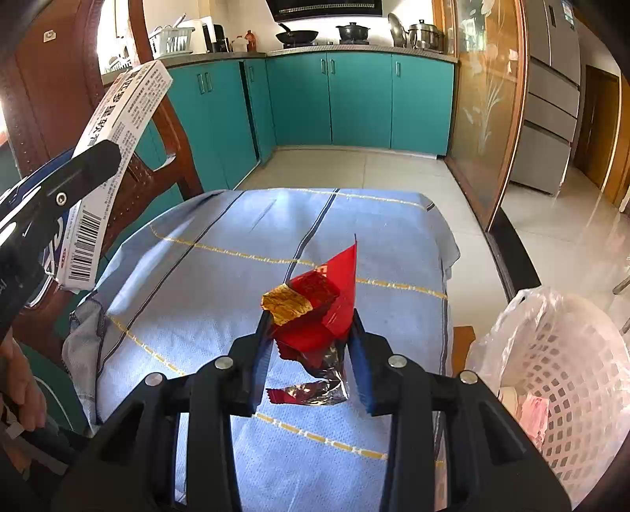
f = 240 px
Now determine: the surface at (291,375) or the surface at (260,169), which is farther from the camera?
=> The surface at (260,169).
How far does the surface at (157,270) lie from the point of view of this shot? No need to be exact.
=> 11 inches.
what depth is the surface at (315,307) at
No need to be exact.
=> 4 inches.
Camera distance of the surface at (270,426)? No need to be exact.
=> 6 inches.
